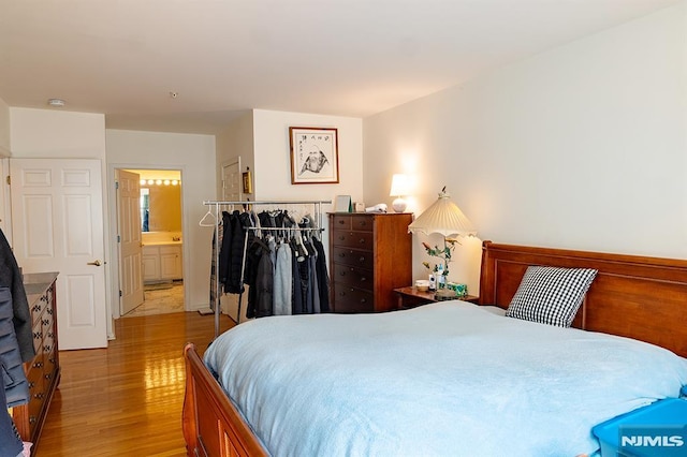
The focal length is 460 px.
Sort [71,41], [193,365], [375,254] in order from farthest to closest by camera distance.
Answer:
1. [375,254]
2. [71,41]
3. [193,365]

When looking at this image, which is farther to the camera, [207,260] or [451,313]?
[207,260]

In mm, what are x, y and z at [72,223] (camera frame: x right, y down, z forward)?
(-2842, -51, 4852)

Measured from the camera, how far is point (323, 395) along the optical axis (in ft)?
5.10

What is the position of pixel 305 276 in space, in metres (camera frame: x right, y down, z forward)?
(-0.34, 0.43, 4.14)

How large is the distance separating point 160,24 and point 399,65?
5.41 feet

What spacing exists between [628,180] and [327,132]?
3.20 metres

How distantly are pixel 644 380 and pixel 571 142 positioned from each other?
162 centimetres

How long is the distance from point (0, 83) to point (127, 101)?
962 millimetres

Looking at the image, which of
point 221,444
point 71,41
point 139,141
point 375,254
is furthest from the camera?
point 139,141

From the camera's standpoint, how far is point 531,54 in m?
3.19

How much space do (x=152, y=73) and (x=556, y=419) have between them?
11.1 feet

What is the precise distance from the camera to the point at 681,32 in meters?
2.40

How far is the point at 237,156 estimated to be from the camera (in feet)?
18.0

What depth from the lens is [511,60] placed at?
10.9 ft

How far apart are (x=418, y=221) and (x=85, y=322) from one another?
3674 millimetres

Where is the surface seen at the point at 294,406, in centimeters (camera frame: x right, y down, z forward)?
(-17, 61, 158)

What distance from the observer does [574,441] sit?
1.63m

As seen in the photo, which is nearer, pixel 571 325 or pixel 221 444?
pixel 221 444

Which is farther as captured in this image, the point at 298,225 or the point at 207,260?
the point at 207,260

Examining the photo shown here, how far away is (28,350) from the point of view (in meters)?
2.16

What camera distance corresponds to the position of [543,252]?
307cm

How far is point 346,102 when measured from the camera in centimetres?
453
